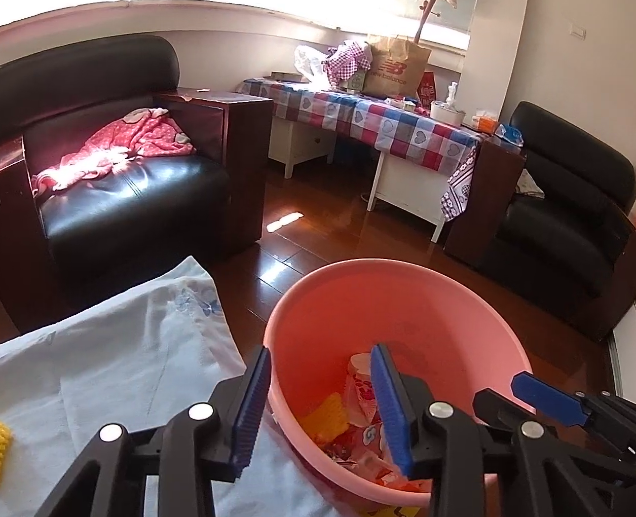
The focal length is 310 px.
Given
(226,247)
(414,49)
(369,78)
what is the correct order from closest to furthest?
(226,247), (414,49), (369,78)

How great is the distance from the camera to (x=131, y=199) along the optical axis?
0.67 meters

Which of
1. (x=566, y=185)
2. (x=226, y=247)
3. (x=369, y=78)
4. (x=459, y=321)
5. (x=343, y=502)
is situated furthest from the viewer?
(x=369, y=78)

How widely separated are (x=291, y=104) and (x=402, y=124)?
0.60 meters

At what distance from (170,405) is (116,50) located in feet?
4.14

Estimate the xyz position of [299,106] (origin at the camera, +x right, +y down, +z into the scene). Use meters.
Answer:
(-0.095, -0.763, 1.432)

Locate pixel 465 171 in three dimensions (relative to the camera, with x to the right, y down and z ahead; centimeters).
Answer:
(56.8, -34.2, 108.0)

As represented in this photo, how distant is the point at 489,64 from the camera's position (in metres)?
1.26

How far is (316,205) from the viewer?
1494 millimetres

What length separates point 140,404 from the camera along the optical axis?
18.3 cm

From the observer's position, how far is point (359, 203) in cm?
157.1

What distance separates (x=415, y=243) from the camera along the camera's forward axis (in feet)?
4.40

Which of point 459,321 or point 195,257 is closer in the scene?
point 459,321

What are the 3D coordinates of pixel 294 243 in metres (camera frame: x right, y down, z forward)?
(-0.092, -0.058, 1.206)

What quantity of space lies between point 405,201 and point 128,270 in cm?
116.7

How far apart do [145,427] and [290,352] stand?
130 millimetres

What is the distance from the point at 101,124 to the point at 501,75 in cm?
185.8

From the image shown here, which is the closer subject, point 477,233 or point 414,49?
point 477,233

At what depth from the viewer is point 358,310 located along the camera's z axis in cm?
31.6

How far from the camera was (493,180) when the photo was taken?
1.02 m

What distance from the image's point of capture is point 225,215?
0.94 metres

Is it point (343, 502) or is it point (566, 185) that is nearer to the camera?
point (343, 502)

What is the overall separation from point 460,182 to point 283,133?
962 mm
